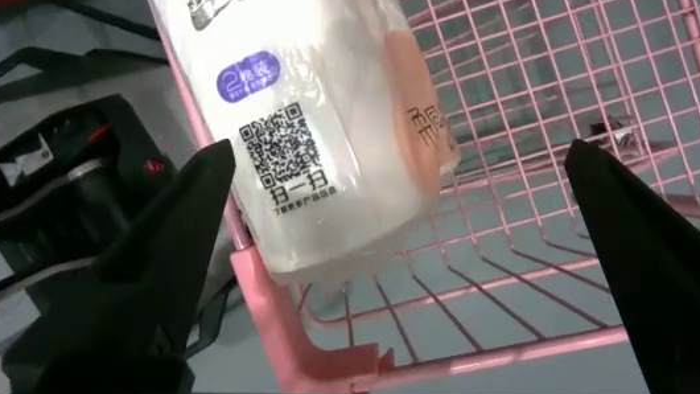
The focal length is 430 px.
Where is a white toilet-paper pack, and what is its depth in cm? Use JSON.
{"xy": [279, 16], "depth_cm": 17.2}
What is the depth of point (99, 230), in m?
0.749
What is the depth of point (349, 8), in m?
0.184
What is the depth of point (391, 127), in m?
0.185
